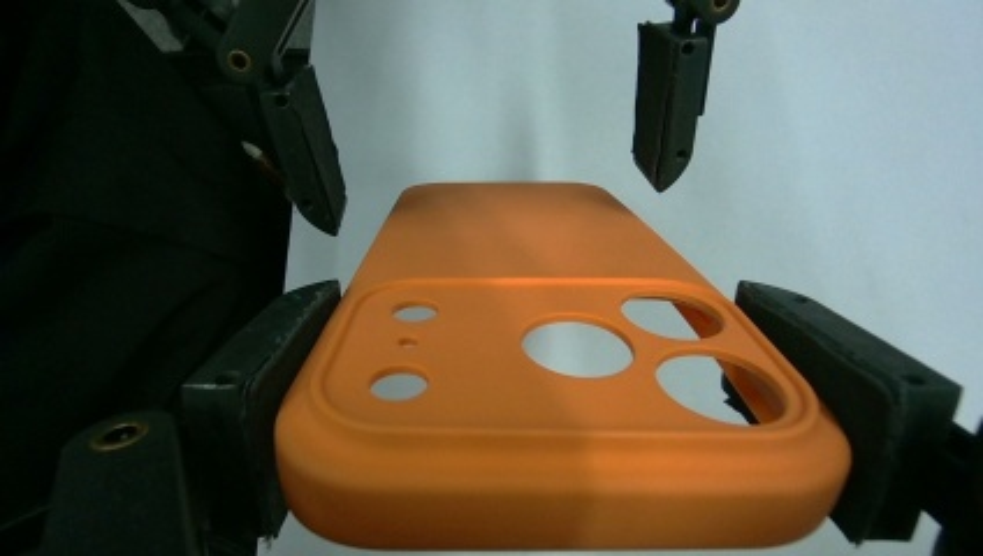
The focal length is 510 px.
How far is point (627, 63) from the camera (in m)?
0.28
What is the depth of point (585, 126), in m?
0.26
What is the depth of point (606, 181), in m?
0.26
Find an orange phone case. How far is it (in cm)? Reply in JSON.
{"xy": [513, 457], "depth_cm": 5.6}
